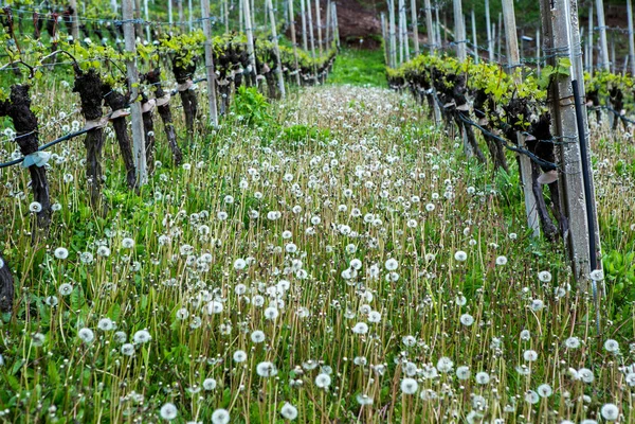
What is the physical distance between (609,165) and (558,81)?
411 centimetres

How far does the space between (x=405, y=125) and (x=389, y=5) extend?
1980 centimetres

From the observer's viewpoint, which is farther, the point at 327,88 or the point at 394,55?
the point at 394,55

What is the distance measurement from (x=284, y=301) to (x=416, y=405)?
107cm

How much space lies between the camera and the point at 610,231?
17.4ft

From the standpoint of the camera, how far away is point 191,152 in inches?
283

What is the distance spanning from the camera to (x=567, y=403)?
2275mm

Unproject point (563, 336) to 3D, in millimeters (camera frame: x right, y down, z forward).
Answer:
(1470, 743, 3512)

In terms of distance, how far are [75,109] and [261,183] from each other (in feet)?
10.7

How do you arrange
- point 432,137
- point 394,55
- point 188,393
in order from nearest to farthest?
point 188,393 → point 432,137 → point 394,55

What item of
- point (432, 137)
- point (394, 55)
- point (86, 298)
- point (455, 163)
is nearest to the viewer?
point (86, 298)

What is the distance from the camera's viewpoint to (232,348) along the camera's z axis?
316 cm

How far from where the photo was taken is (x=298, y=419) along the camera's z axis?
2.64 metres

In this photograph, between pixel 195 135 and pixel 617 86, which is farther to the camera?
pixel 617 86

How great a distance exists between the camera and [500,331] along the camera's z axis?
3.50m

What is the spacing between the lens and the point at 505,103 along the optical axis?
483 centimetres

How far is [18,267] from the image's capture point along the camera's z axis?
12.8ft

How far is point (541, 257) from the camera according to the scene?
14.7ft

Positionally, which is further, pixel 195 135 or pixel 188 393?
pixel 195 135

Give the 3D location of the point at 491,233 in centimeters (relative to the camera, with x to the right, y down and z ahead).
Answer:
(139, 17, 468)

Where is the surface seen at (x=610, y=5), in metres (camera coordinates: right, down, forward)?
(18.12, -12.75, 36.41)

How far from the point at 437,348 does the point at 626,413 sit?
0.98m

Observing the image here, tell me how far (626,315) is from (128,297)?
3215mm
